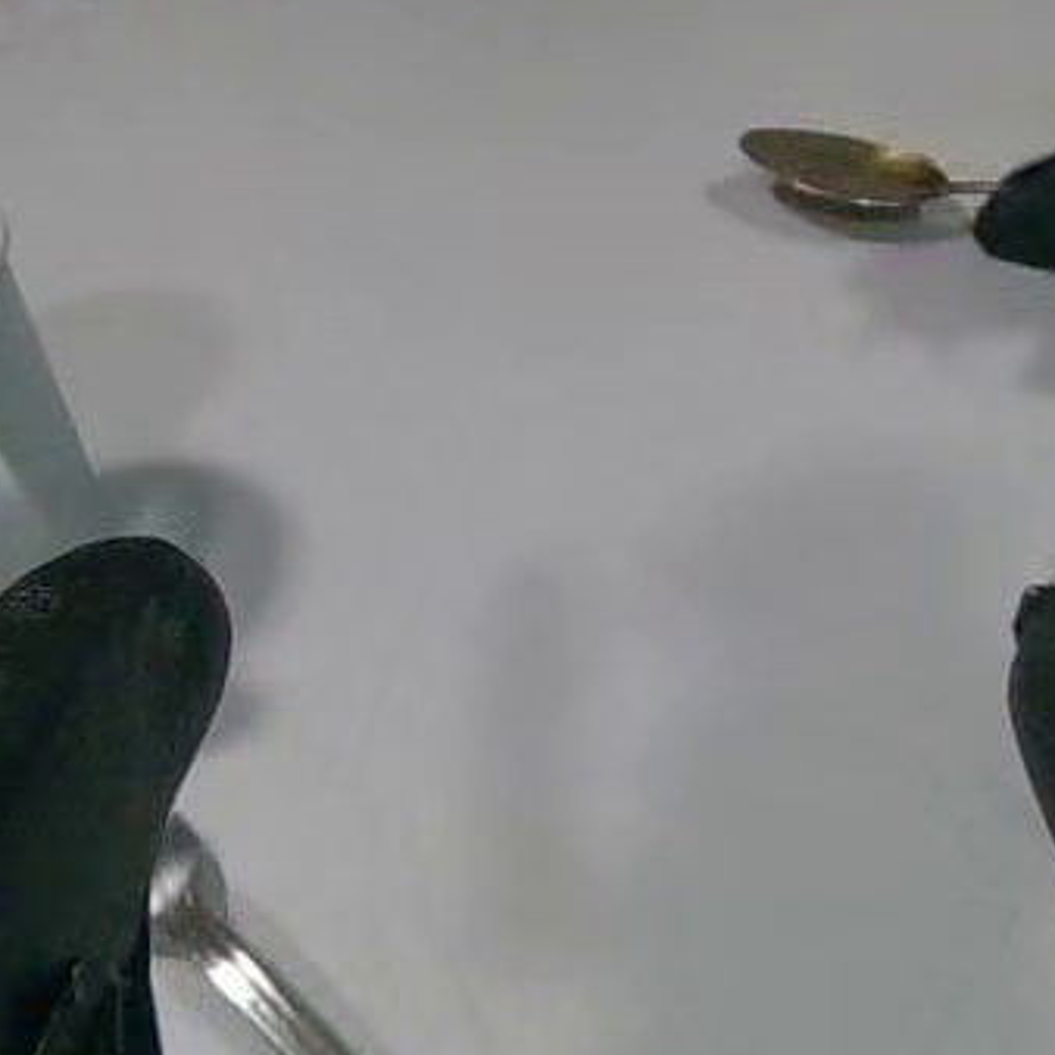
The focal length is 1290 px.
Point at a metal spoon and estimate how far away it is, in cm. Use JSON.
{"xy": [850, 176], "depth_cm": 37.9}
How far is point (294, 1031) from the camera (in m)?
0.203
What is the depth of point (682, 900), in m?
0.214
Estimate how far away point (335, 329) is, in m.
0.359
